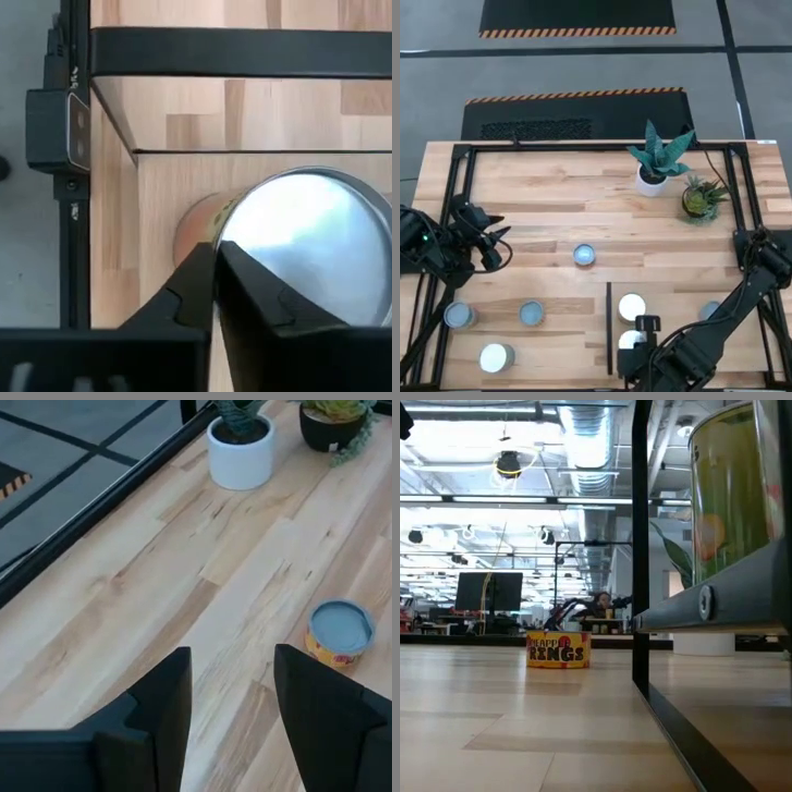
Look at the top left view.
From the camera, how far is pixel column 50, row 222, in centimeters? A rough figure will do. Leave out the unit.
104
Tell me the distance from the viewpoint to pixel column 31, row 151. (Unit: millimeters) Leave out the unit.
196
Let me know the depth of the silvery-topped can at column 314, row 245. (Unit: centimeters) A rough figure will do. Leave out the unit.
12
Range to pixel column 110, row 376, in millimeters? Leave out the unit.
34
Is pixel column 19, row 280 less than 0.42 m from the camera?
Nope.
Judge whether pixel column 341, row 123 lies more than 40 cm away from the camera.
Nope.
